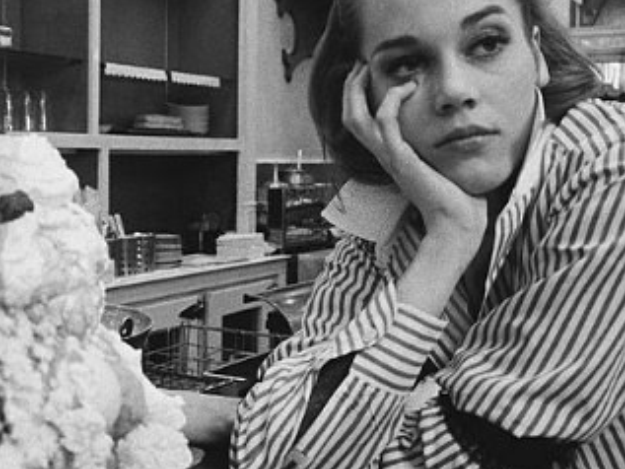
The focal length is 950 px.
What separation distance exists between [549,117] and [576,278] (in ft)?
1.03

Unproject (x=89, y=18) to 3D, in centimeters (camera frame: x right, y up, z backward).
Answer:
(-77, 75, -321)

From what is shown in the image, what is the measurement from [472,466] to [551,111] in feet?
1.67

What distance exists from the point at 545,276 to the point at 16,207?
2.07 ft

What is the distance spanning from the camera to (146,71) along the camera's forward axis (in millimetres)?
3632

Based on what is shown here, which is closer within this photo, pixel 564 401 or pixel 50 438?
pixel 50 438

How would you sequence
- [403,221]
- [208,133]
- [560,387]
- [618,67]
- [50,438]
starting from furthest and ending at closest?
1. [618,67]
2. [208,133]
3. [403,221]
4. [560,387]
5. [50,438]

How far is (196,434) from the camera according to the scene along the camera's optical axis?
1.18 metres

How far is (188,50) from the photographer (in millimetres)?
4127

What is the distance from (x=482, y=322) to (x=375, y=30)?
0.39 m

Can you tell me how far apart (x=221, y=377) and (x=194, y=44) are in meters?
2.80

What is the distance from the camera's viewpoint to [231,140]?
3.99 m

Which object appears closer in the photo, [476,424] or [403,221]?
[476,424]

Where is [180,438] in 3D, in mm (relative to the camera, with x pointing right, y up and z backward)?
(-102, -157, -728)

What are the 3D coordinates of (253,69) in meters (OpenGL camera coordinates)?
(-0.26, 0.71, -4.07)

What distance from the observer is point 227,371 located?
2134 mm

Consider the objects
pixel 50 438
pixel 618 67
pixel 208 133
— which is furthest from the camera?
pixel 618 67

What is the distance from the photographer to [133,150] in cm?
341

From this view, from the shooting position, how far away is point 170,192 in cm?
414

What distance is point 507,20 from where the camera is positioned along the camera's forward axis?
1.16 meters

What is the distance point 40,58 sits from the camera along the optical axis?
3.13 meters

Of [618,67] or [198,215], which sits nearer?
[198,215]

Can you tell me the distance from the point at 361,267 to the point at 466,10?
1.27 ft
